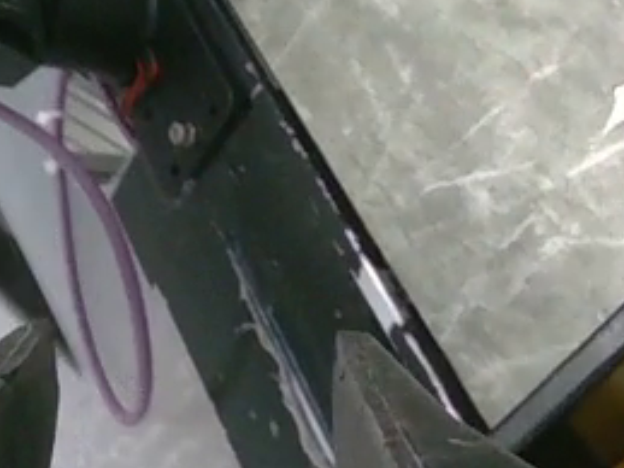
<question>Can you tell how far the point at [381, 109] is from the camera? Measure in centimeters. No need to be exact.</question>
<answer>42 cm</answer>
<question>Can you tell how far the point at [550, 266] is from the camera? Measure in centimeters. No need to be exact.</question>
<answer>36 cm</answer>
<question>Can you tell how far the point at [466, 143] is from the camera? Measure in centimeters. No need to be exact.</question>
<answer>39 cm</answer>
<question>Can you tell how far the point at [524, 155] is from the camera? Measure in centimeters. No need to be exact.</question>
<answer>37 cm</answer>
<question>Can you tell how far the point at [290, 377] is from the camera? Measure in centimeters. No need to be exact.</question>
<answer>45 cm</answer>
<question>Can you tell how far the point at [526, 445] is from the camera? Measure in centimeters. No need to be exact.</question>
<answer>27 cm</answer>
